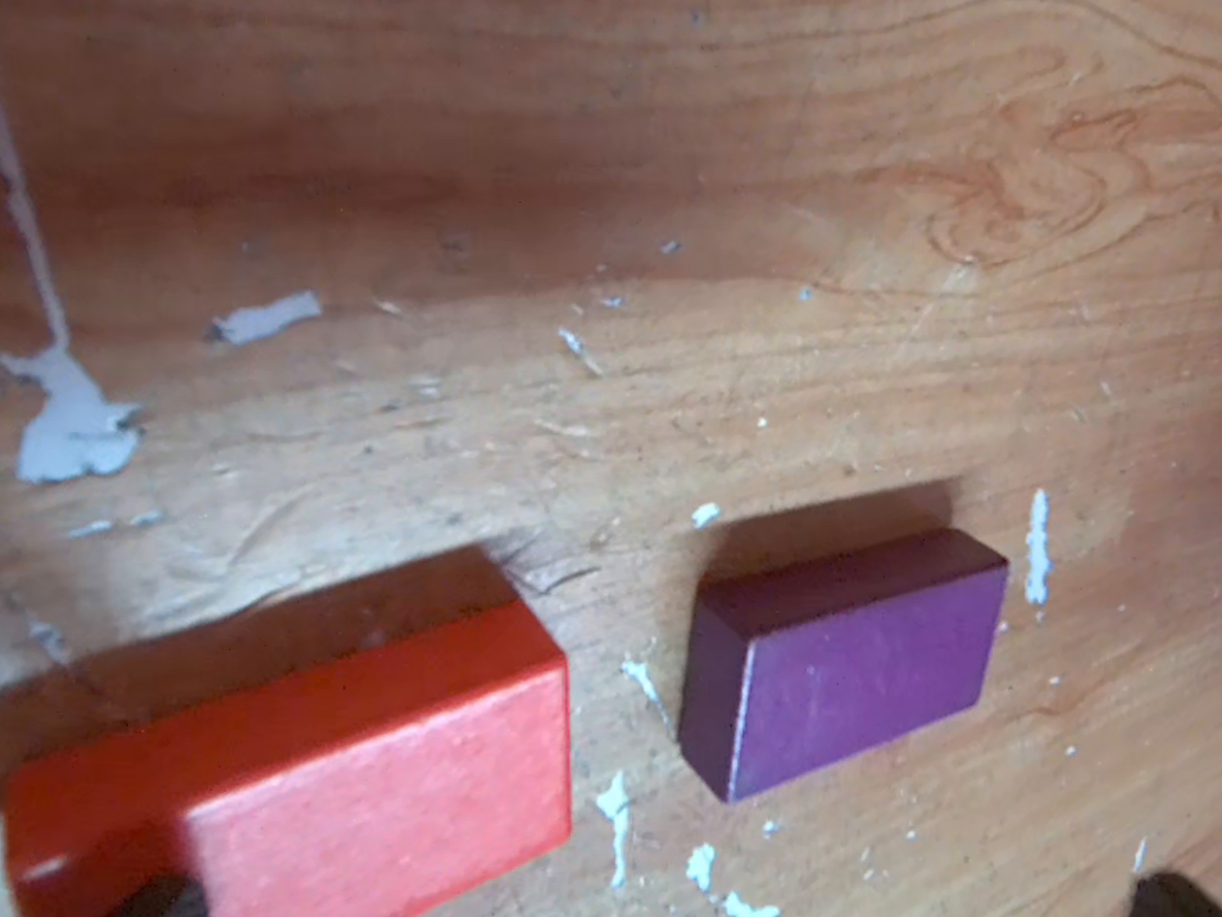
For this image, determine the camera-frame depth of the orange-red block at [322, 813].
10.1 centimetres

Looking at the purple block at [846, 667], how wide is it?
3.2 centimetres

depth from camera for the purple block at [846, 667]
14.8 centimetres

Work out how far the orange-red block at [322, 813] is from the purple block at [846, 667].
8.1 centimetres

